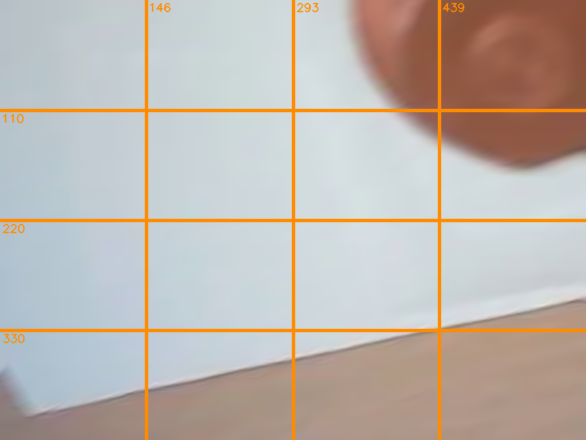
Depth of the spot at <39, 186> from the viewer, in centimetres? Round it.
29 centimetres
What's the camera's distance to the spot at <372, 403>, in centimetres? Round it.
30 centimetres
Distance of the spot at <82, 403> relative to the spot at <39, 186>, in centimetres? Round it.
8 centimetres
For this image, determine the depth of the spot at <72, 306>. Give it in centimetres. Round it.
29 centimetres
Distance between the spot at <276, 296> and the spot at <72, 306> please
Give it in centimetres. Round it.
8 centimetres
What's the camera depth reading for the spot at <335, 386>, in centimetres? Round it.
30 centimetres
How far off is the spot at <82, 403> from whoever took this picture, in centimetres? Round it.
28 centimetres
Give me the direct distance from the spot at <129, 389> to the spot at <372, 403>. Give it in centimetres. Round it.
9 centimetres
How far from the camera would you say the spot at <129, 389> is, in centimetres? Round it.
29 centimetres
